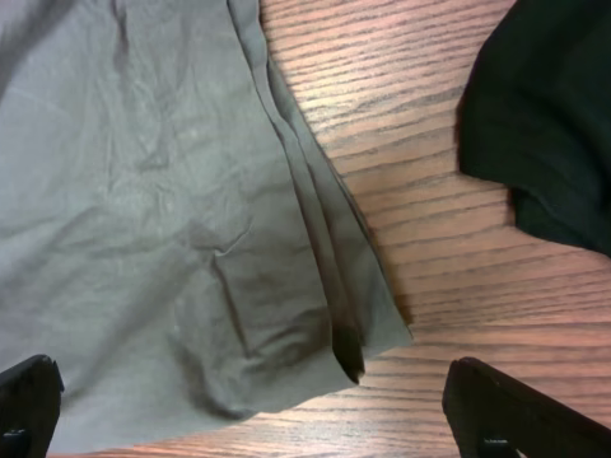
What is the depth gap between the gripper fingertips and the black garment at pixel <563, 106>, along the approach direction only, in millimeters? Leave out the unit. 102
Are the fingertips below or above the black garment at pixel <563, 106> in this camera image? below
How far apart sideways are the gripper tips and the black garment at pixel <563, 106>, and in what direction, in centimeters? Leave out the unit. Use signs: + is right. 12.7
